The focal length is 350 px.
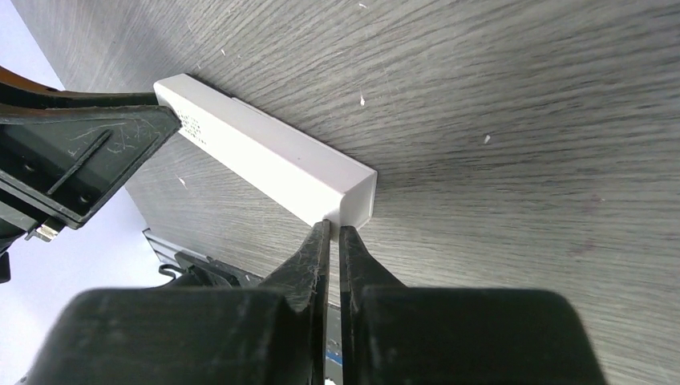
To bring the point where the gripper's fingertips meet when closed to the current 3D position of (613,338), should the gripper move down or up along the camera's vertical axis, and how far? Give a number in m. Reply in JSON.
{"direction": "down", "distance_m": 0.030}

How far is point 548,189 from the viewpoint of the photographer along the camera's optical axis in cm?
10.1

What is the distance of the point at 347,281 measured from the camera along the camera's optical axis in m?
0.087

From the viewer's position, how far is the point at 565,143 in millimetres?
92

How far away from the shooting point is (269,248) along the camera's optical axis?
27.1cm

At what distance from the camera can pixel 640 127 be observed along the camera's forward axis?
8.0 cm

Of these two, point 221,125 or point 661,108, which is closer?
point 661,108

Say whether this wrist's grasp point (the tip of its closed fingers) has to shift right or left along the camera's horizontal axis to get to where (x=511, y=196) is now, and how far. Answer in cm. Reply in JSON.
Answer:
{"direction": "right", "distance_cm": 5.7}

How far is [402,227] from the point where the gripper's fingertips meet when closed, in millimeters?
30

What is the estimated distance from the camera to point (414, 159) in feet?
0.428

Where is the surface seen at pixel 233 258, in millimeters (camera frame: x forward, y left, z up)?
(351, 110, -66)

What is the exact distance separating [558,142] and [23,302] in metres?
0.759

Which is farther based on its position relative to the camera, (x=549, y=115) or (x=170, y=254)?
(x=170, y=254)

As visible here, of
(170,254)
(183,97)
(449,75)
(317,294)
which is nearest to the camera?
(317,294)

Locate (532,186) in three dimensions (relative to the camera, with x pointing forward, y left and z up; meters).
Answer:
(0.105, -0.058, 0.002)

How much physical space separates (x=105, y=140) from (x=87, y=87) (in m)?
0.311

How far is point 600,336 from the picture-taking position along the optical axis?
11.3 centimetres

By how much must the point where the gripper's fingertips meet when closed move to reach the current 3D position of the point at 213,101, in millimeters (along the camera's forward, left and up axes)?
(39, 67, 67)

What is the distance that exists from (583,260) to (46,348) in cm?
12.4

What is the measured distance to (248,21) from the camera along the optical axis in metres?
0.158

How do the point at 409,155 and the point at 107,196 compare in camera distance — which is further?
the point at 107,196

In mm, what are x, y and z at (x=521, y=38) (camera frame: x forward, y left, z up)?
(88, -46, 40)

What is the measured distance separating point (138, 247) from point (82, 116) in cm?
56.9

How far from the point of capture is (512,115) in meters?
0.099

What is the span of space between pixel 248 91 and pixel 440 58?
0.376 ft

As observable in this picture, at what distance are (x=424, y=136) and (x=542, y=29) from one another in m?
0.048

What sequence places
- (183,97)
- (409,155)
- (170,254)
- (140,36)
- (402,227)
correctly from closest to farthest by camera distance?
(409,155) → (402,227) → (183,97) → (140,36) → (170,254)
